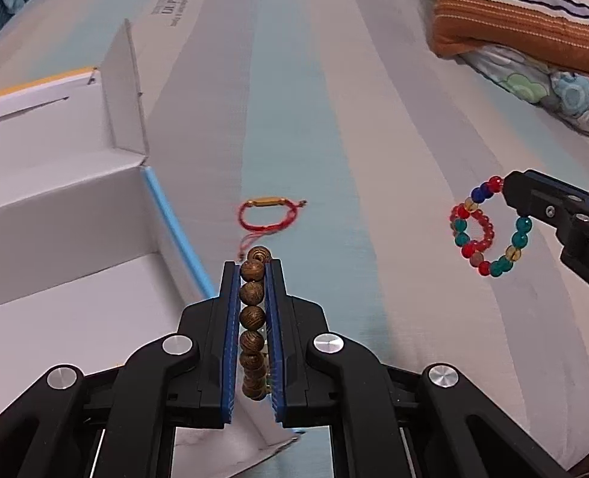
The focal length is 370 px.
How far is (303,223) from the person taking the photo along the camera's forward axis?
1.376ft

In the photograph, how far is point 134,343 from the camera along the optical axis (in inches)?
11.84

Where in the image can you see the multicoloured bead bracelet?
[488,231]

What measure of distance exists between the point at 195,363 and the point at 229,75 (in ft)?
2.088

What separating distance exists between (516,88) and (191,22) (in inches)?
33.93

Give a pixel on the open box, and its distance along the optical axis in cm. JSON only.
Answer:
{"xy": [12, 250], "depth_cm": 24.8}

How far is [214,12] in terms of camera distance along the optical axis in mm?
784

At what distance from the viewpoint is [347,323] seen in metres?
0.352

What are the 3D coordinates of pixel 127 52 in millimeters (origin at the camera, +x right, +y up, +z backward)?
(-131, 147, -246)

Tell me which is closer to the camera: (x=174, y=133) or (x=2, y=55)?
(x=174, y=133)

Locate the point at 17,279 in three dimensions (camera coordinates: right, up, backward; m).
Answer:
(-0.253, -0.047, -0.273)

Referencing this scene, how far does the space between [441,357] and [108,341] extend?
1.043 ft

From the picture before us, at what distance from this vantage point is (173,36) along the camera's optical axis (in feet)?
2.296

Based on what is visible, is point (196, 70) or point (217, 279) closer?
point (217, 279)

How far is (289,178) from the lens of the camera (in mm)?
465

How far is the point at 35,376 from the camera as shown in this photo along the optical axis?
0.838ft

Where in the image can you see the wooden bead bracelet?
(254, 320)

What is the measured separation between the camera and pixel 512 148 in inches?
24.54

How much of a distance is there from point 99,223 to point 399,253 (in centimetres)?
31.7

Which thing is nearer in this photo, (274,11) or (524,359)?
(524,359)
